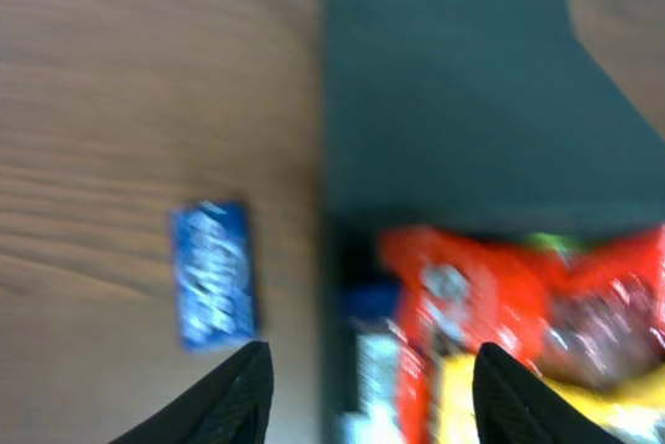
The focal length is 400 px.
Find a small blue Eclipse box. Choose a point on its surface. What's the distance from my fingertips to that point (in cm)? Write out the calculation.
Where the fingertips would meet: pixel (365, 364), depth: about 9.5 cm
Small blue Eclipse box: pixel (214, 281), depth: about 21.1 cm
Ahead = object depth - fingertip depth = 21.1 - 9.5 = 11.6 cm
Right of the fingertips: about -8.1 cm
Down from the fingertips: about -0.2 cm
Distance = sqrt(ahead^2 + right^2 + down^2) = sqrt(11.6^2 + (-8.1)^2 + (-0.2)^2) = 14.1 cm
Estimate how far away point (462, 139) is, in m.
0.215
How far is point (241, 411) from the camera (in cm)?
7.6
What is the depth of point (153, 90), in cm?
25.6
